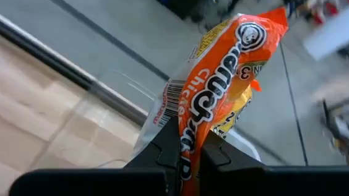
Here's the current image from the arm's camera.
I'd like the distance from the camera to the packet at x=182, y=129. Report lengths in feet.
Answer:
0.3 ft.
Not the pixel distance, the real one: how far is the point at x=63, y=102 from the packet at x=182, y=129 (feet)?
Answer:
1.2 ft.
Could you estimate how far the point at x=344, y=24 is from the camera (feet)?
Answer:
15.3 ft.
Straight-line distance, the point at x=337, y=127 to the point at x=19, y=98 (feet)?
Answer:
14.7 ft.
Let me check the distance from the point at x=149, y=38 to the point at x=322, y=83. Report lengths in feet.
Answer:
14.6 ft.
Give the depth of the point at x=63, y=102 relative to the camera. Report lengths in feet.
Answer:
1.3 ft.
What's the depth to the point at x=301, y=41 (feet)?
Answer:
17.5 ft.
